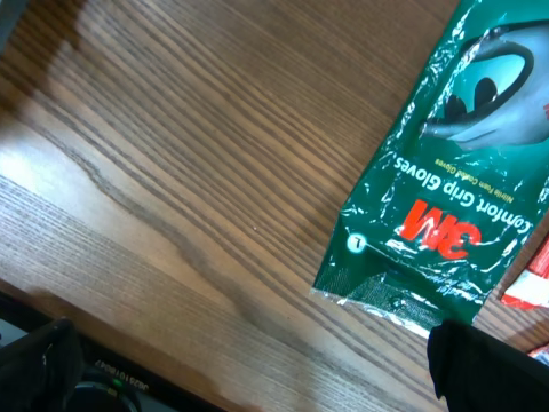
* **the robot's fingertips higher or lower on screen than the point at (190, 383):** higher
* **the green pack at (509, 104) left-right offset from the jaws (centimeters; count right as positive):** +16.2
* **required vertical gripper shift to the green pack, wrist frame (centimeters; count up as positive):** +2.7
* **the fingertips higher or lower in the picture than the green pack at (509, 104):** lower
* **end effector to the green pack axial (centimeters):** 17.3
